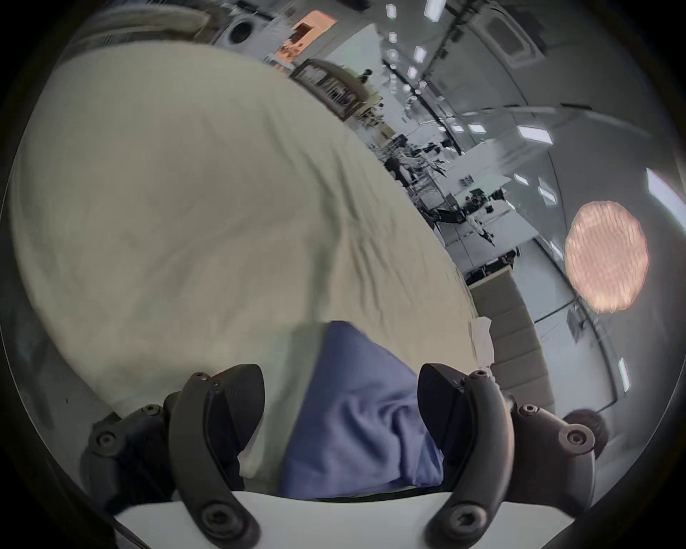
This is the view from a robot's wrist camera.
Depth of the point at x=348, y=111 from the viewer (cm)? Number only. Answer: 125
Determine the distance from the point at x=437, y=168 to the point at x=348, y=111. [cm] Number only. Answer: 306
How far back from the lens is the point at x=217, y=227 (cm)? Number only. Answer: 14
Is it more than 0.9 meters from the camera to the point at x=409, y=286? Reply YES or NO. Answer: NO.
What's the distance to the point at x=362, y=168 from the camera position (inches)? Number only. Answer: 22
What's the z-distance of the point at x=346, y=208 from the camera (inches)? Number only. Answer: 13
